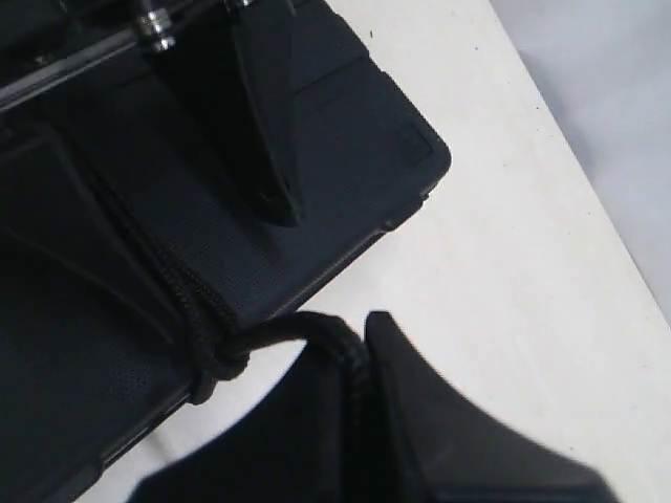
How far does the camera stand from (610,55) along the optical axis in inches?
15.58

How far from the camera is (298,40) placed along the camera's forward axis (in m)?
0.28

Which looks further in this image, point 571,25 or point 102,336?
point 571,25

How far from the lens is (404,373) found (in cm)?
8.7

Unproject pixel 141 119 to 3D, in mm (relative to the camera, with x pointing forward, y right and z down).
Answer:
(221, -82, -47)

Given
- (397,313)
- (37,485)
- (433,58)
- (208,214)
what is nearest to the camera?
(37,485)

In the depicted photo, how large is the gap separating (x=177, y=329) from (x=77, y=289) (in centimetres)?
4.1

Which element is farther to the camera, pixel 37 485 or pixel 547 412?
pixel 547 412

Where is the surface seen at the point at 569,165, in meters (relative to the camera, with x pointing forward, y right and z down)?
(0.454, 0.205, -0.058)

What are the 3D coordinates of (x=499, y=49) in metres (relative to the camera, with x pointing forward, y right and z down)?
(0.445, 0.142, -0.155)

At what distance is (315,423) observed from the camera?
71mm

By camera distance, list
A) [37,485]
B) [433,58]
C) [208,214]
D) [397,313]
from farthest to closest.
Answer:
[433,58] > [397,313] > [208,214] > [37,485]

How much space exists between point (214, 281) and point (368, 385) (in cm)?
14.3

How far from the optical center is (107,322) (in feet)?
0.66

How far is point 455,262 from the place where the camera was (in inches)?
14.58

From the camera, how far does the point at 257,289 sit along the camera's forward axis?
230 mm

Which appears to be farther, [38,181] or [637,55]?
[637,55]

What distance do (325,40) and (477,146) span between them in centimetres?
17.5

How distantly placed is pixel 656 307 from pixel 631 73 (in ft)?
0.69

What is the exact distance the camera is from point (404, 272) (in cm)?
34.7

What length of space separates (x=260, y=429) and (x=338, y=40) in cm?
25.5

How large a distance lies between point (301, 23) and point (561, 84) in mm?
261

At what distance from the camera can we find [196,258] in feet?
0.72
